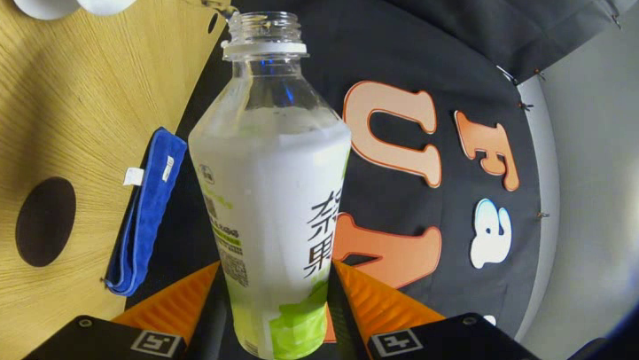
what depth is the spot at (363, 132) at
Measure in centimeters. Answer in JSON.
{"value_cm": 62.1}
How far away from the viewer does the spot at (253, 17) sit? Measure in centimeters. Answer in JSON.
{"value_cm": 7.5}
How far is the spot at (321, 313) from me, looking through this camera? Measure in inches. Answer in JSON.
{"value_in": 5.0}
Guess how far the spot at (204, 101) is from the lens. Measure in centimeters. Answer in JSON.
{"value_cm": 59.9}
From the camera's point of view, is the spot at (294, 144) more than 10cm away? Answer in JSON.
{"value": false}
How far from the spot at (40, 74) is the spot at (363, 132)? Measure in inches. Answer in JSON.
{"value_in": 23.3}
